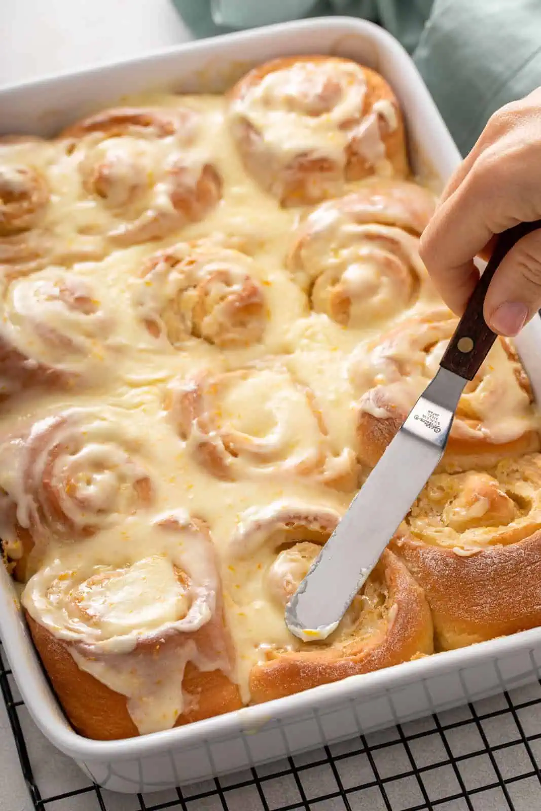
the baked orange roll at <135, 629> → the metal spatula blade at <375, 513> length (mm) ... 98
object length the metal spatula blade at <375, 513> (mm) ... 113
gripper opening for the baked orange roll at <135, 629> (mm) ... 78
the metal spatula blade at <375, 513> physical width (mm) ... 19
